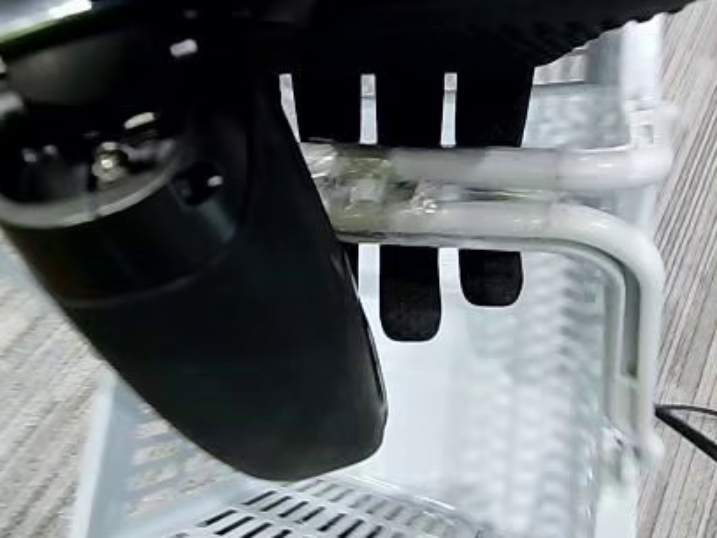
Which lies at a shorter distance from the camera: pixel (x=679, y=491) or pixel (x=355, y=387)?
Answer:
pixel (x=355, y=387)
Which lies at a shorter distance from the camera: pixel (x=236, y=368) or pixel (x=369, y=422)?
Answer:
pixel (x=236, y=368)
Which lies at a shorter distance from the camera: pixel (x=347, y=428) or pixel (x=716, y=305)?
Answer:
pixel (x=347, y=428)
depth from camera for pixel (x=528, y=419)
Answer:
roughly 0.427 metres
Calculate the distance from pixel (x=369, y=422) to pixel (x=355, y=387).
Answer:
roughly 0.011 metres
